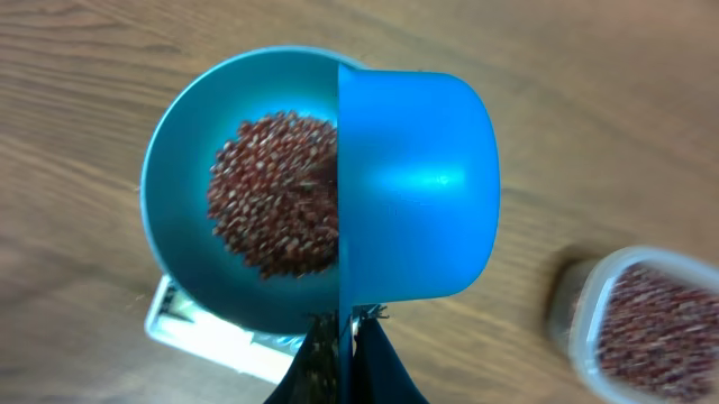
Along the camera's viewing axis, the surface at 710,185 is 13.7 inches out.
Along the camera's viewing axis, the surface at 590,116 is 13.3 inches out.
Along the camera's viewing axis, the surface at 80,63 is 11.6 inches out.
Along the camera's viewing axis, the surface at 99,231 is 11.5 inches out.
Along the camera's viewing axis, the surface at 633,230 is 13.3 inches out.
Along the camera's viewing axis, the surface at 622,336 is 11.4 inches out.
